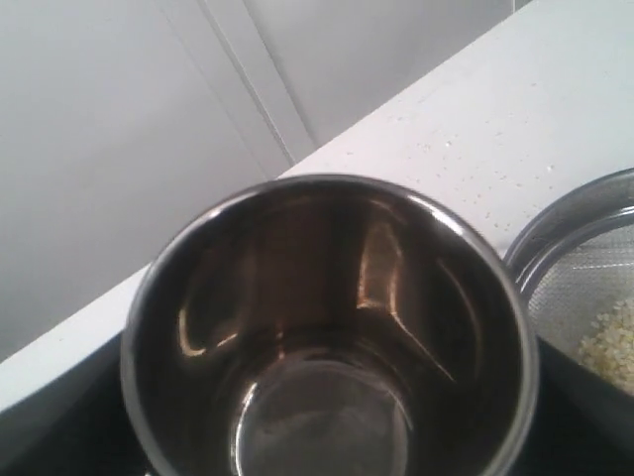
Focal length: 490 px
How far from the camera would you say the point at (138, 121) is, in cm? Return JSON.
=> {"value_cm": 79}
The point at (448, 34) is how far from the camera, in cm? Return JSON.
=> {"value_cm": 98}
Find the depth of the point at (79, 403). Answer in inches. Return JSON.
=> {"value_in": 3}
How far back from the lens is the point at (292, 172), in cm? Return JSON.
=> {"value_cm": 48}
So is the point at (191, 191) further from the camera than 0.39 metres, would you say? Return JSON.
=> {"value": true}
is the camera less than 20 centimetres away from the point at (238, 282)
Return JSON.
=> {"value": true}
